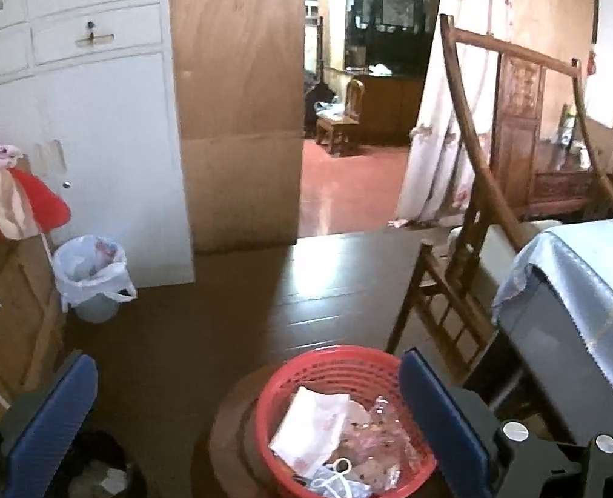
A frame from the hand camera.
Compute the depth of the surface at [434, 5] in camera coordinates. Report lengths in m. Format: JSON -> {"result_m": 3.335}
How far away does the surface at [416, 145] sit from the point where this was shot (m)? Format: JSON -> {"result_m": 1.901}
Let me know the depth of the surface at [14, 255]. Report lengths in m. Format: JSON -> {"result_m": 0.733}
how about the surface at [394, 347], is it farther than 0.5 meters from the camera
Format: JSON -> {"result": true}
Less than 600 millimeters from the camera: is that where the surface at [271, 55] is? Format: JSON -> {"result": false}
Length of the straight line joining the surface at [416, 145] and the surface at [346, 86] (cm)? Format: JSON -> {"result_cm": 169.4}
